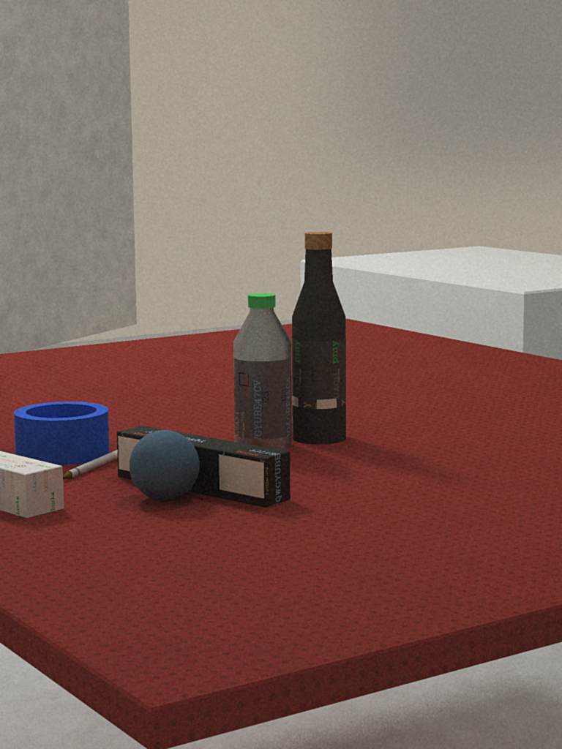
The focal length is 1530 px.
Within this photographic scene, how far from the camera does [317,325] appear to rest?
5.452ft

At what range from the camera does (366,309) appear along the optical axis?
320.9cm

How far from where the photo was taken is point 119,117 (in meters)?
6.68

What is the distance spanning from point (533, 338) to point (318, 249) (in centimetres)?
123.8

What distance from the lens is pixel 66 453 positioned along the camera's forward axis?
1.60m

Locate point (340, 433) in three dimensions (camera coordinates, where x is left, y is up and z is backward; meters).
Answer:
(-0.066, -0.065, -1.694)

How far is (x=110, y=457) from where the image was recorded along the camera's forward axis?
5.271 ft

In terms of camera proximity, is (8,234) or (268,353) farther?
(8,234)

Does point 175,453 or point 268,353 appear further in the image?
point 268,353

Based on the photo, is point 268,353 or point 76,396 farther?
point 76,396

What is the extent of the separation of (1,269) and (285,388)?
452.5cm

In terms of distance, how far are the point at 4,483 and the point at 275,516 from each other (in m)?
0.25

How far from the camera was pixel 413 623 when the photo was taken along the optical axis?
1107 millimetres

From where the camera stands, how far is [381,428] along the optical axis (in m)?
1.76

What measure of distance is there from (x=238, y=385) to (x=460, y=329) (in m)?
1.37

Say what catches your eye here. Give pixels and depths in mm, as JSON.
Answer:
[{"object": "box", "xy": [225, 467], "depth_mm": 1450}, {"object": "ball", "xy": [164, 465], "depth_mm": 1419}]

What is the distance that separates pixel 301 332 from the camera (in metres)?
1.67

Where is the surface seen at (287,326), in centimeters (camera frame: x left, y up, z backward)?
(-1.2, 8.1, -256.5)
